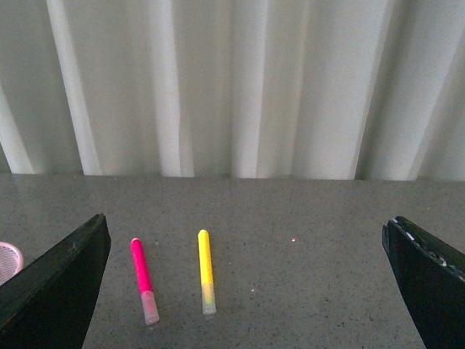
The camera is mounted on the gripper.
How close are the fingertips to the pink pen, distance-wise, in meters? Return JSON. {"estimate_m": 0.367}
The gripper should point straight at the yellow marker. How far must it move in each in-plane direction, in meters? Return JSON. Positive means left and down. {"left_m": 0.017, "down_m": 0.283}
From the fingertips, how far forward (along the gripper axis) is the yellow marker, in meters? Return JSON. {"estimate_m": 0.216}
